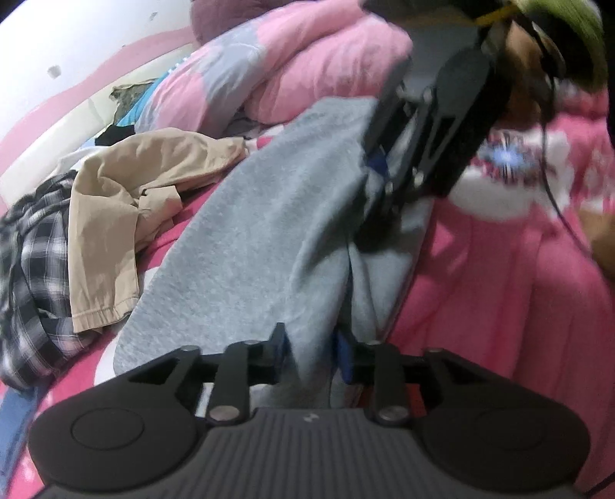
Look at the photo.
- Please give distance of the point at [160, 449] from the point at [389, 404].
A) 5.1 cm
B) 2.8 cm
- A
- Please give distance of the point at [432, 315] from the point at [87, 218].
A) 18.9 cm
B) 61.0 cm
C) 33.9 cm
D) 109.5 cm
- C
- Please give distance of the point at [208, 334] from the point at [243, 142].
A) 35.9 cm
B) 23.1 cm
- A
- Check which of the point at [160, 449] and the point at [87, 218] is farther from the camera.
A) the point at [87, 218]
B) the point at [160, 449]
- A
